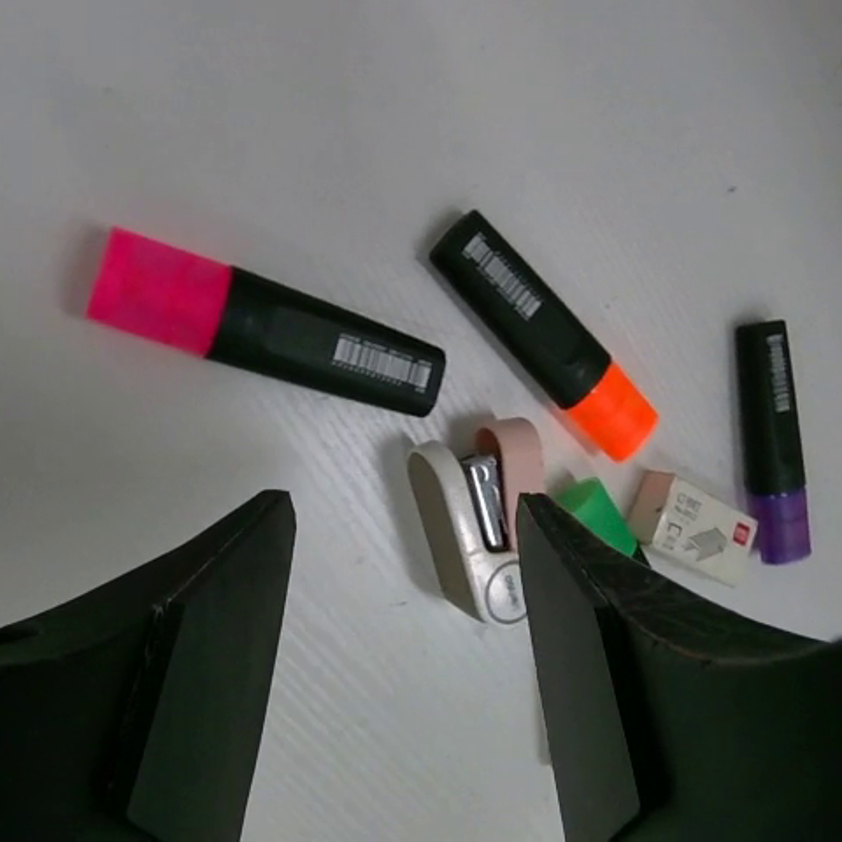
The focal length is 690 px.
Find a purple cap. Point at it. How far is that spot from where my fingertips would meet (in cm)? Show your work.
Where the fingertips would meet: at (402, 505), depth ≈ 14.9 cm
Purple cap: at (781, 513), depth ≈ 29.1 cm
Ahead = object depth − fingertip depth = 29.1 − 14.9 = 14.2 cm
Right of the fingertips ≈ 15.6 cm
Down from the fingertips ≈ 1.9 cm
Straight-line distance = √(ahead² + right² + down²) = √(14.2² + 15.6² + 1.9²) = 21.2 cm
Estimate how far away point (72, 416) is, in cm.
18.7
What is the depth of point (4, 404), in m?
0.18
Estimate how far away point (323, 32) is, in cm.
20.8
